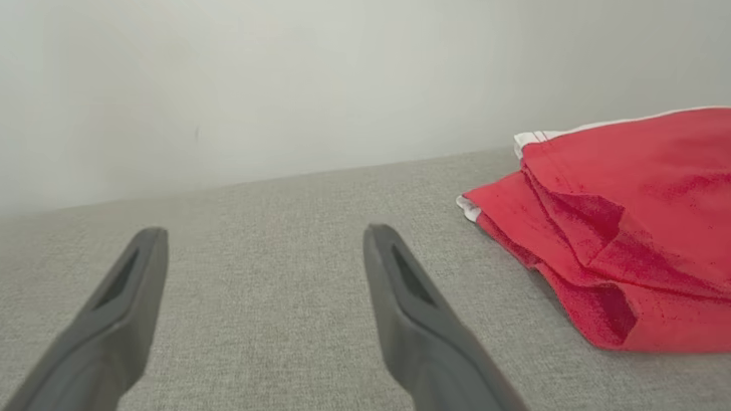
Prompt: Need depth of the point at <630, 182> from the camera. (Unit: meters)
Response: Roughly 0.268 m from the viewpoint.

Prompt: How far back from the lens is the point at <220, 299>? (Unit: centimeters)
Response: I'd say 26.1 cm.

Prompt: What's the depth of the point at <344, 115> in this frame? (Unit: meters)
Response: About 0.558 m from the camera.

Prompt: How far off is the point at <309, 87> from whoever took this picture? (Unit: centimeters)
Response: Its depth is about 54.0 cm.

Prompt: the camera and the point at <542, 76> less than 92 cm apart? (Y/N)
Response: Y

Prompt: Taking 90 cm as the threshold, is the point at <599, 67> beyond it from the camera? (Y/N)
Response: N

